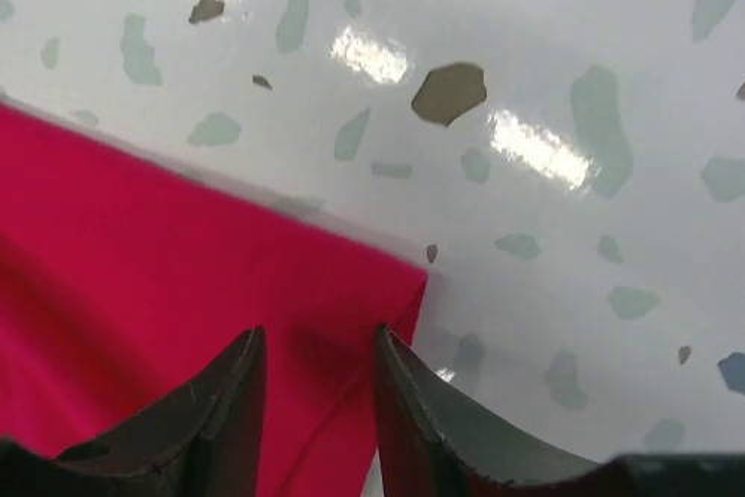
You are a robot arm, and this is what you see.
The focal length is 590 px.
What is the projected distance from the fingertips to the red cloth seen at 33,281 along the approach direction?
Approx. 3.0 cm.
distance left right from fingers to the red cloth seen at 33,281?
Probably 8.7 cm left.
